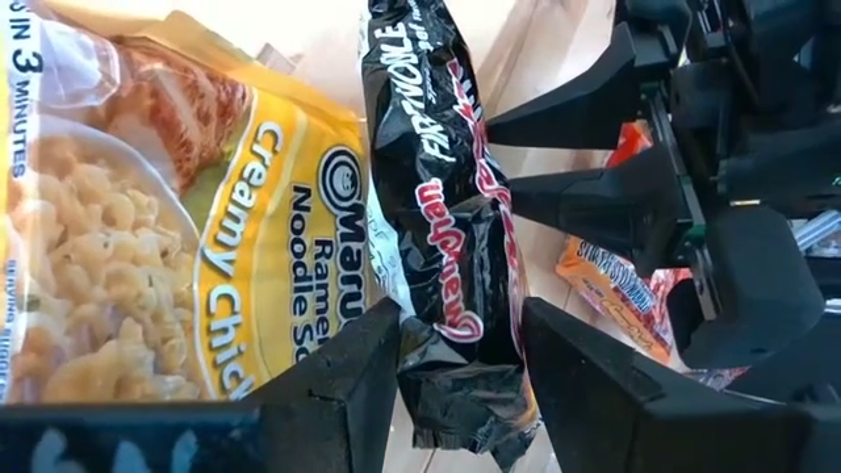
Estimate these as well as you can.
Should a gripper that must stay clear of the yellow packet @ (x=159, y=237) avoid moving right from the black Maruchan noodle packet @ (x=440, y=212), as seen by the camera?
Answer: no
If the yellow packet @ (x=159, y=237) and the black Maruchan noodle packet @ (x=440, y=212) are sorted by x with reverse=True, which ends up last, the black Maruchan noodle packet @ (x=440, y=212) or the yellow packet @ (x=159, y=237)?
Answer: the yellow packet
